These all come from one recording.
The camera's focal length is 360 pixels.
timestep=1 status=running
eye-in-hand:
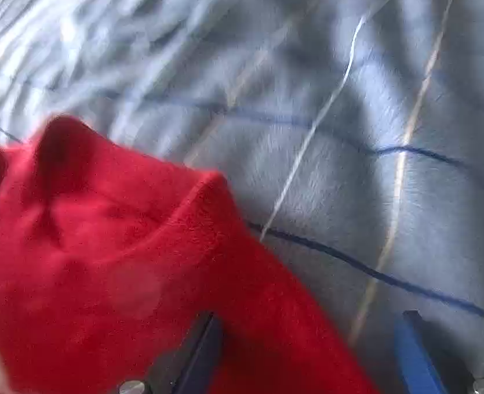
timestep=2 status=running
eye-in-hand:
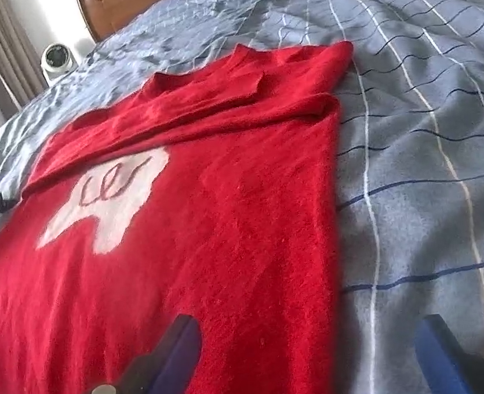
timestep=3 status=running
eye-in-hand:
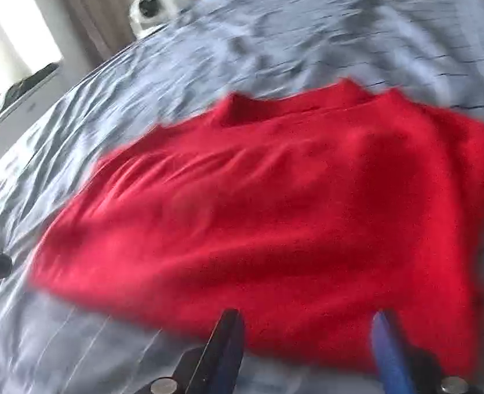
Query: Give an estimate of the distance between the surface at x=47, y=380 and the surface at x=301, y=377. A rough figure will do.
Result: Approximately 8 inches.
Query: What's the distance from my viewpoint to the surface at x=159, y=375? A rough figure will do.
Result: Approximately 7 inches.
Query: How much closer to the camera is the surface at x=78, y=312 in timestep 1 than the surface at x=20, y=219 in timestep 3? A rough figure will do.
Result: 13 inches.
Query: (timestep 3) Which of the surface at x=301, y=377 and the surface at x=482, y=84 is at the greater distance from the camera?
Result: The surface at x=482, y=84.
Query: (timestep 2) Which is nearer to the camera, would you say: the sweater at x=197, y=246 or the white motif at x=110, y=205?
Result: The sweater.
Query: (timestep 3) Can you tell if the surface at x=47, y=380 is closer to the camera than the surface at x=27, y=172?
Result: Yes.
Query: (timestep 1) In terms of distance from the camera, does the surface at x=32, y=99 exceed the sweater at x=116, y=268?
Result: Yes.
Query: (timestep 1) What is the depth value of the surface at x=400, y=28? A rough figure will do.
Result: Approximately 7 inches.
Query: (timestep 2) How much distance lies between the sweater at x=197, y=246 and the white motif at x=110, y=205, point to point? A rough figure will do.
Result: Approximately 4 inches.
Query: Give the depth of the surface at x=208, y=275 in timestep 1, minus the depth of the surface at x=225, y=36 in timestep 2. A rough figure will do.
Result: -18 inches.
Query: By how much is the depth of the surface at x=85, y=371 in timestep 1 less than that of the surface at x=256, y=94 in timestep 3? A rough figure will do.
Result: 12 inches.
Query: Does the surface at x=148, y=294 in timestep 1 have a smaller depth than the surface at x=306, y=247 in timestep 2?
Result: Yes.
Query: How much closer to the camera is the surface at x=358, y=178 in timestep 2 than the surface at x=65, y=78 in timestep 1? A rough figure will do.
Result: 3 inches.
